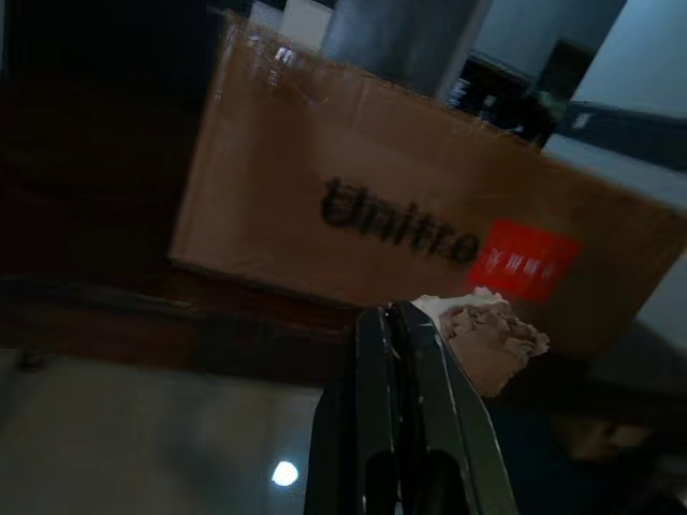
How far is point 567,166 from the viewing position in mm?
349

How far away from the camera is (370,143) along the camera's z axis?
0.30 metres

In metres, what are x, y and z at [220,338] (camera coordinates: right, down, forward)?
(-0.089, 0.059, 0.305)

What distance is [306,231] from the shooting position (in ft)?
1.05

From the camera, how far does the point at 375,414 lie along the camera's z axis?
0.228ft

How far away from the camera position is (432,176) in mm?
323

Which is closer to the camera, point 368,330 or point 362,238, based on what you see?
point 368,330

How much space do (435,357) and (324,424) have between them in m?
0.02

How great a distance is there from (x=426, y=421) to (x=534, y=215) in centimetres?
33.0

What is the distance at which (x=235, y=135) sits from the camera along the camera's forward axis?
284mm

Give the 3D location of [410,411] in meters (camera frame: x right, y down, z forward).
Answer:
(0.010, 0.026, 0.072)

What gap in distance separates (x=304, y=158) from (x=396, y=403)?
0.804 ft

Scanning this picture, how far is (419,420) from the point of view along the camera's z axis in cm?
6.9

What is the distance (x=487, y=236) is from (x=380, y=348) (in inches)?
11.66

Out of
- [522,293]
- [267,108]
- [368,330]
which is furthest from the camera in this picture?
[522,293]

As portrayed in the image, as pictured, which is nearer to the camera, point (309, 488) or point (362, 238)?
point (309, 488)

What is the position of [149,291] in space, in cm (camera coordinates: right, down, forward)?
(-13.0, 2.4, 28.5)

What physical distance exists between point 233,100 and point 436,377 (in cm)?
25.0

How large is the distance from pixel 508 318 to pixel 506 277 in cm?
28.8

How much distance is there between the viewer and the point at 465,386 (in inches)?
2.97

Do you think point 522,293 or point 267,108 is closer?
point 267,108

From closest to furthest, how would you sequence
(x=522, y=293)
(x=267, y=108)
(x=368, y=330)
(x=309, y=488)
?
(x=309, y=488)
(x=368, y=330)
(x=267, y=108)
(x=522, y=293)

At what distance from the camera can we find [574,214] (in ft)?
1.21
